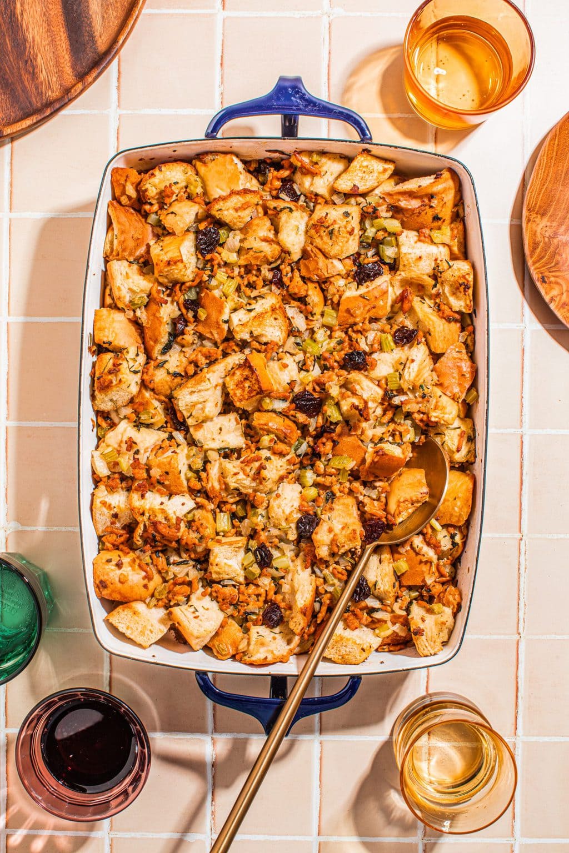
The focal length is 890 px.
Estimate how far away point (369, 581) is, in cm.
52.7
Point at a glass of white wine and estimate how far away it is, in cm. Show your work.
Position in the image: (453, 764)
Edge pixels: (420, 698), (484, 827)
Apparent size = √((484 - 420)² + (827 - 698)²) = 144 px
True size ≈ 9.4 cm
Depth = focal length × true size / apparent size = 890 × 9.4 / 144 = 58.1 cm
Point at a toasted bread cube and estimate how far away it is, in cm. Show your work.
Position in the image: (299, 595)
Edge pixels: (299, 556), (299, 636)
Apparent size = 636 - 556 = 80 px
True size ≈ 4.6 cm
Depth = focal length × true size / apparent size = 890 × 4.6 / 80 = 51.2 cm
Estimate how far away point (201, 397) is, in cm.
51.2
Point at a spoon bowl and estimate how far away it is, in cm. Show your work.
Position in the image: (436, 490)
Edge pixels: (396, 544), (439, 445)
Apparent size = √((439 - 396)² + (544 - 445)²) = 108 px
True size ≈ 6.4 cm
Depth = focal length × true size / apparent size = 890 × 6.4 / 108 = 52.7 cm
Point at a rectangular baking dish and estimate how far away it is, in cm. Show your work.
Position in the image: (87, 436)
Edge pixels: (266, 671), (292, 78)
Apparent size = √((292 - 266)² + (671 - 78)²) = 594 px
True size ≈ 34.9 cm
Depth = focal length × true size / apparent size = 890 × 34.9 / 594 = 52.3 cm
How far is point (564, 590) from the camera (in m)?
0.607
